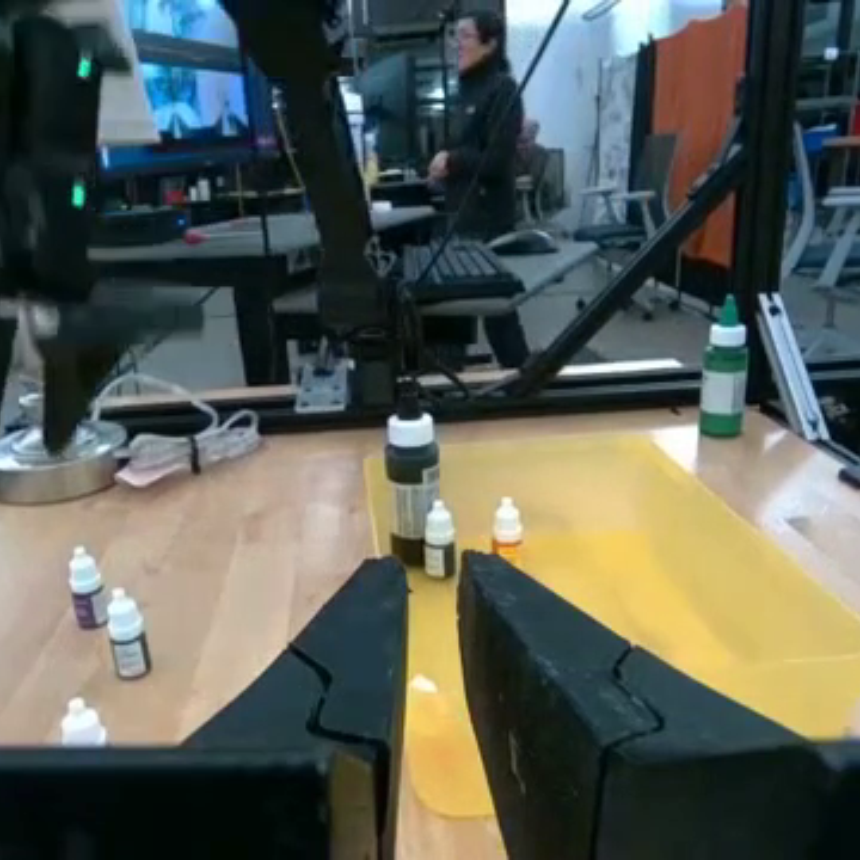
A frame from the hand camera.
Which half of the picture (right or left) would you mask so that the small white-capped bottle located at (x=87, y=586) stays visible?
Right
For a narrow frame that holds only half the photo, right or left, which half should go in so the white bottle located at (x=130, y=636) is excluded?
Right
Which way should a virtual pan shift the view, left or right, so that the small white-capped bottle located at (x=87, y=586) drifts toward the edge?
Right
